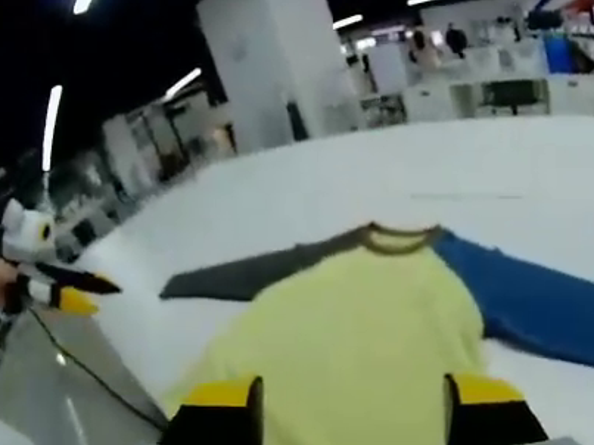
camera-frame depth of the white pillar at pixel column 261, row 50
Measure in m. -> roughly 2.85 m
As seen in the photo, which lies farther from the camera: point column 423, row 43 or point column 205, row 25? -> point column 423, row 43
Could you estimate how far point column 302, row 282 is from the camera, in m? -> roughly 0.48 m
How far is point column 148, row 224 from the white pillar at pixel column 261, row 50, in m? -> roughly 2.34 m
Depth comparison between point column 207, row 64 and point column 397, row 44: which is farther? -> point column 207, row 64
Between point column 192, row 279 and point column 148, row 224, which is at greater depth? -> point column 148, row 224
